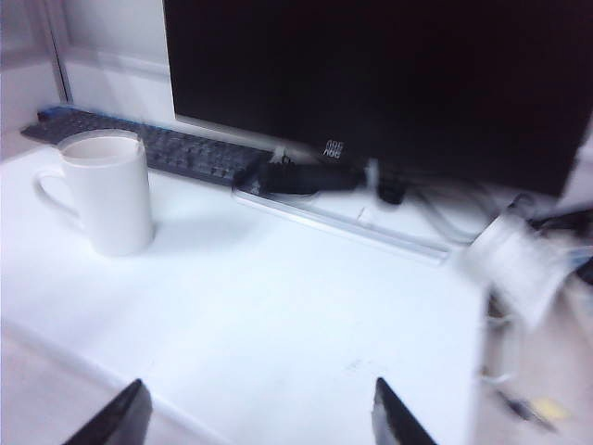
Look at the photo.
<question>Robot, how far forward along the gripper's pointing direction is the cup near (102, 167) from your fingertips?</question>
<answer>329 millimeters</answer>
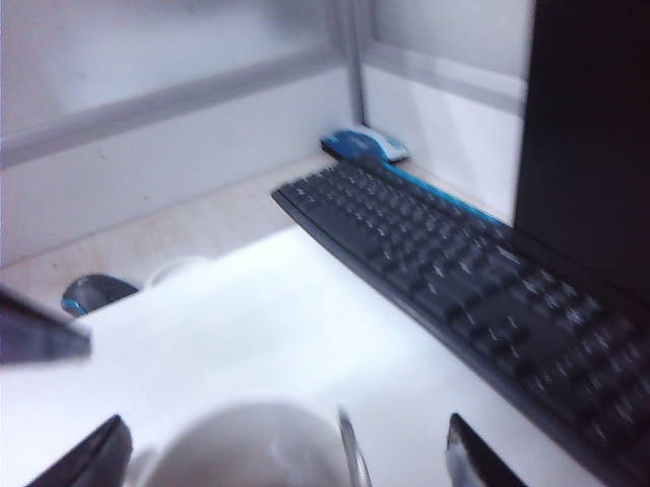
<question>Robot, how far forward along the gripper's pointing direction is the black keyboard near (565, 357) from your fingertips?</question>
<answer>157 millimeters</answer>
